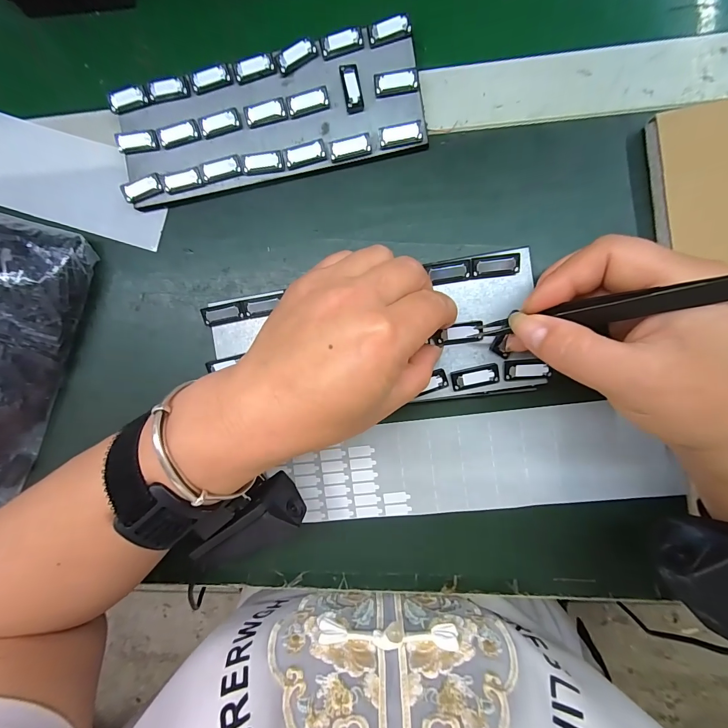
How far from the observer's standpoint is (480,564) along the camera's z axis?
321 mm

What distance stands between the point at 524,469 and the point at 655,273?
0.13m

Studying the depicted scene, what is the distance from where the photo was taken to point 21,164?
0.868 feet

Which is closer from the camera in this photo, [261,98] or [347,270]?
[347,270]

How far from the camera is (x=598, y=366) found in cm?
15.1

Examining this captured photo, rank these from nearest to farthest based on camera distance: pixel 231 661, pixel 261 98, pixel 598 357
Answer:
pixel 598 357 → pixel 231 661 → pixel 261 98

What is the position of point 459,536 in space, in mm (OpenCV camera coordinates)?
(88, 160, 332)

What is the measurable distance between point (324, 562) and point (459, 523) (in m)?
0.13

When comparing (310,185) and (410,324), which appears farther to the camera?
(310,185)

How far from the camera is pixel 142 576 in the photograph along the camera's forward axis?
0.732 feet

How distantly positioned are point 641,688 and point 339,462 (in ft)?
4.24

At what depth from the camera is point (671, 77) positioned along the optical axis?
8.57 inches

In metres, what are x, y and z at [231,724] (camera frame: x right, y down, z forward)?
(-0.061, 0.168, 0.164)

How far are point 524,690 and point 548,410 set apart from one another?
146mm

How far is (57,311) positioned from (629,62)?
39.3 centimetres

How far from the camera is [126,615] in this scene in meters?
1.08

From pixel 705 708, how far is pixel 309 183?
4.703 feet

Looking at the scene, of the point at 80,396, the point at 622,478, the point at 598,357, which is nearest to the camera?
the point at 598,357

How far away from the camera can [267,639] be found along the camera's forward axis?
0.20 m

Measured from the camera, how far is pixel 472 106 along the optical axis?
0.752ft

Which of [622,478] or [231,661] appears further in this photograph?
[622,478]

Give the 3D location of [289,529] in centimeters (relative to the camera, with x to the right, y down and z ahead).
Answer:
(-6.2, 13.9, 29.9)

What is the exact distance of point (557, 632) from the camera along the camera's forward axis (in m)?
0.32
